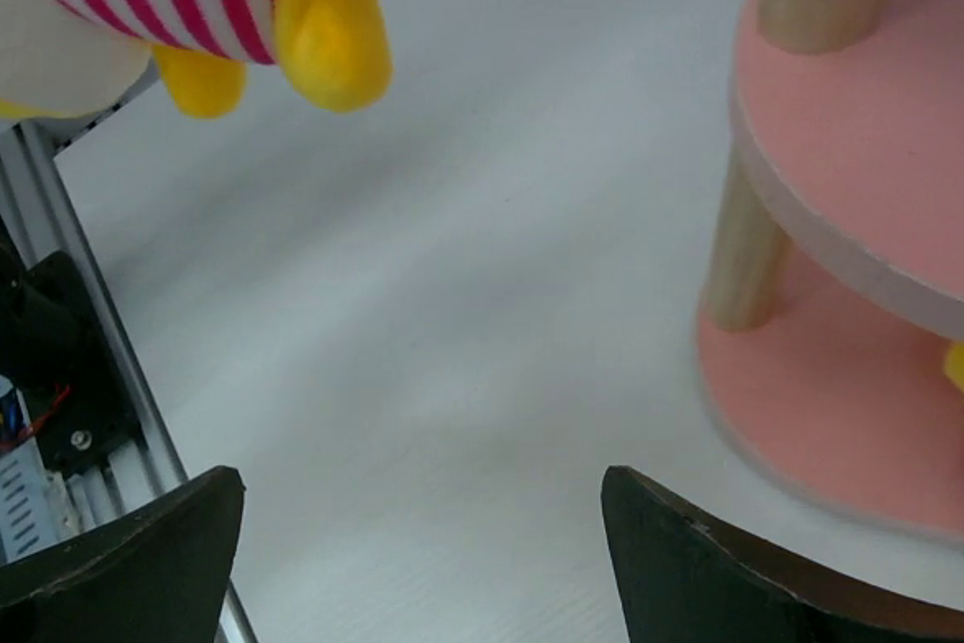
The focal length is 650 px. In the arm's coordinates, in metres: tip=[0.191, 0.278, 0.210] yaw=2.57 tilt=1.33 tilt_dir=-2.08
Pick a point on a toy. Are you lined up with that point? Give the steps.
Toy: pixel (12, 55)
Where the gripper would land if lowered straight down: (533, 600)
Offset right in the image ~ -0.105 m
Offset up in the image ~ 0.117 m
Image right, in the arm's axes = (cos(yaw), sin(yaw)) = (cos(2.57), sin(2.57)) = (-0.841, 0.541)
Image up, in the arm's axes = (-sin(yaw), cos(yaw)) = (-0.541, -0.841)
Move = offset right * image right + offset up * image up = -0.105 * (-0.841, 0.541) + 0.117 * (-0.541, -0.841) = (0.025, -0.155) m
Target = tip + move = (0.191, 0.278) + (0.025, -0.155) = (0.216, 0.123) m
Length of the move = sqrt(0.025**2 + (-0.155)**2) = 0.157 m
Lined up (within 0.02 m)? 0.157 >= 0.02, so no
